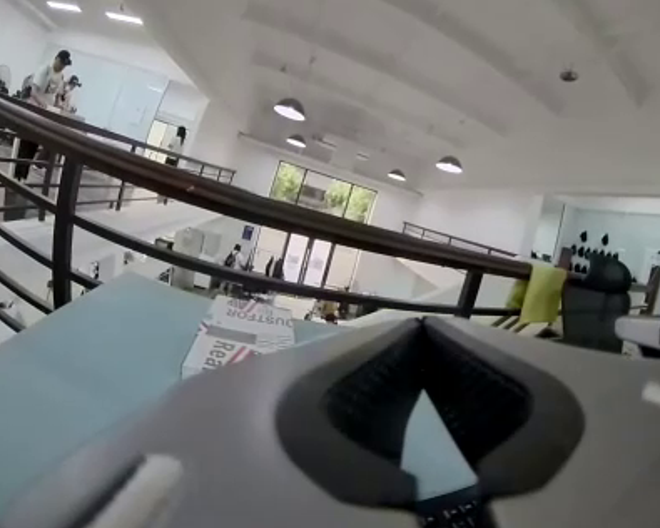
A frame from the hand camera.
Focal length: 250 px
The 3D distance between pixel 597,304 and pixel 258,348 comes to 1380 millimeters.
The distance from the camera to pixel 219,204 is 662 millimeters.
Seen from the camera, pixel 276,319 lies at a depth of 553 millimeters.
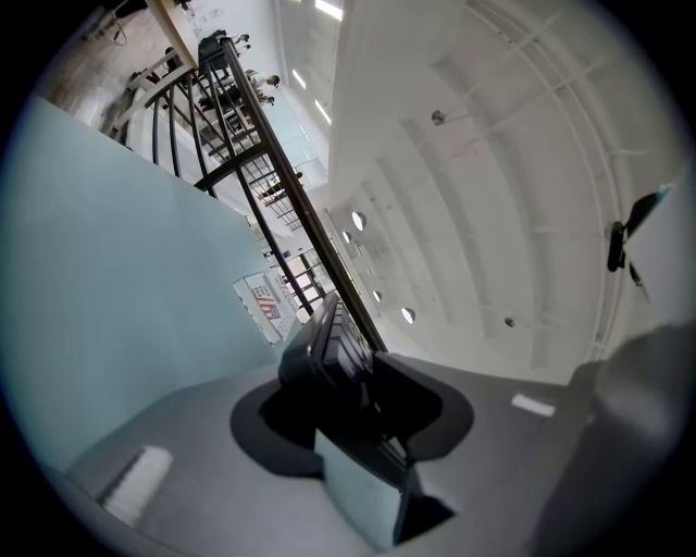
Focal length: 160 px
The 3D distance between pixel 211,231 and pixel 215,206 comes to 114 millimeters.
The distance from the camera to pixel 352,296 is 738 millimeters.
Seen from the camera, pixel 215,206 lies at a depth of 347 millimeters.
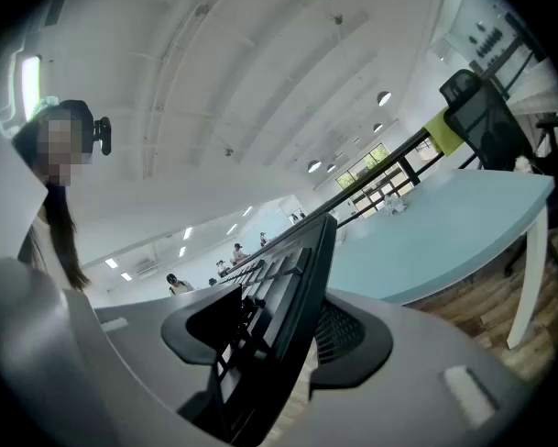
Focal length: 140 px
The 3D distance between pixel 350,192 and pixel 388,258 comes to 752 millimeters.
The distance from the camera to pixel 324,112 is 3475 millimeters.
Seen from the camera, pixel 350,192 lies at a depth of 1017 millimeters.
